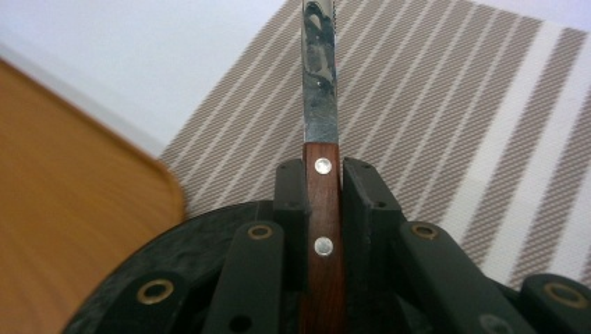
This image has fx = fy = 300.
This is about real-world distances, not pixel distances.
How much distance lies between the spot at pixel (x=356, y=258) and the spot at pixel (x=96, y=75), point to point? About 8.8 inches.
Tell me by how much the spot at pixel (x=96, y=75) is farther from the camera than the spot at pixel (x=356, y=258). About 5.2 inches.
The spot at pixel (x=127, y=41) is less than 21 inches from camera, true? Yes.
